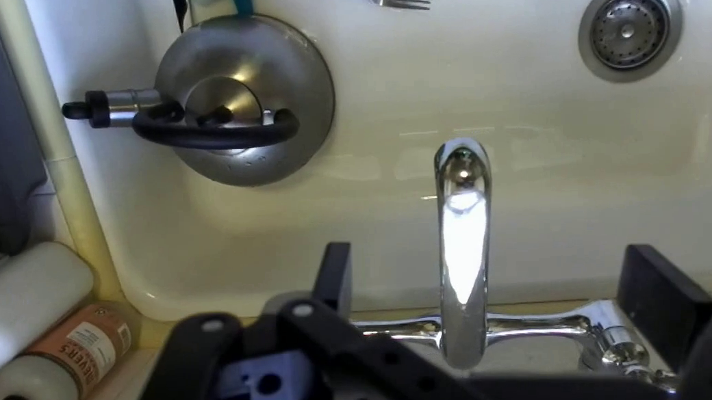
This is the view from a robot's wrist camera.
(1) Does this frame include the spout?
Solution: yes
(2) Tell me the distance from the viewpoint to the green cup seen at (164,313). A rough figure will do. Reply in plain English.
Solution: I can't answer that: there isn't a green cup in the photo.
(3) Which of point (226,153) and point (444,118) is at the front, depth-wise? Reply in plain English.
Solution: Between point (444,118) and point (226,153), the nearer to the camera turns out to be point (226,153).
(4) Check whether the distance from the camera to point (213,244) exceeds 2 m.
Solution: no
